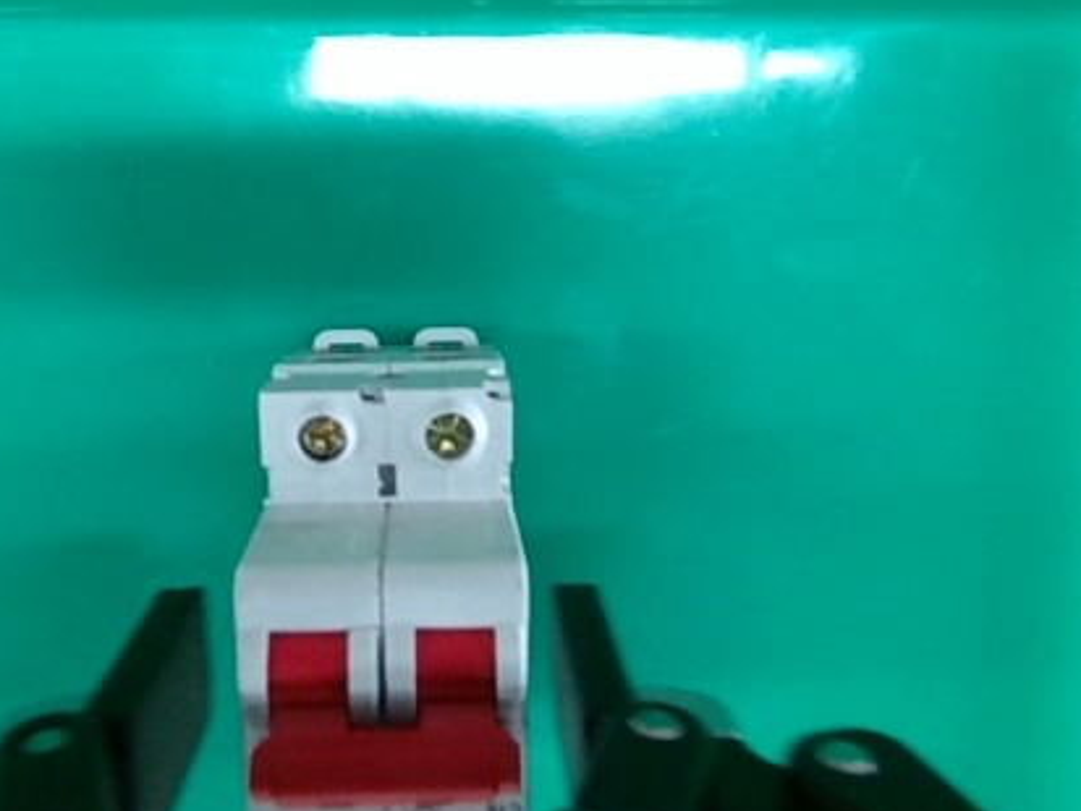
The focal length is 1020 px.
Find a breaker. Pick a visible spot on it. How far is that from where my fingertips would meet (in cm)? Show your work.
Where the fingertips would meet: at (376, 634), depth: about 16.4 cm
Breaker: at (380, 582), depth: about 12.9 cm
Forward = object depth - fingertip depth = 12.9 - 16.4 = -3.5 cm
Right of the fingertips: about 0.3 cm
Down from the fingertips: about -1.9 cm
Straight-line distance = sqrt(forward^2 + right^2 + down^2) = sqrt((-3.5)^2 + 0.3^2 + (-1.9)^2) = 4.0 cm
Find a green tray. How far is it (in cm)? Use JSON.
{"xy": [836, 158], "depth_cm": 17.7}
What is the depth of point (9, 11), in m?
0.172
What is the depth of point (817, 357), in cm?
18.1
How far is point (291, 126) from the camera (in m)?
0.175
